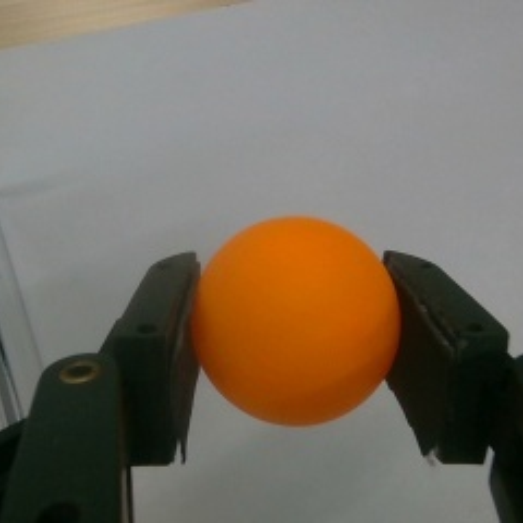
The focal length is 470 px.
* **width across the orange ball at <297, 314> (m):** 0.034
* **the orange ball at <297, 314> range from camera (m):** 0.071
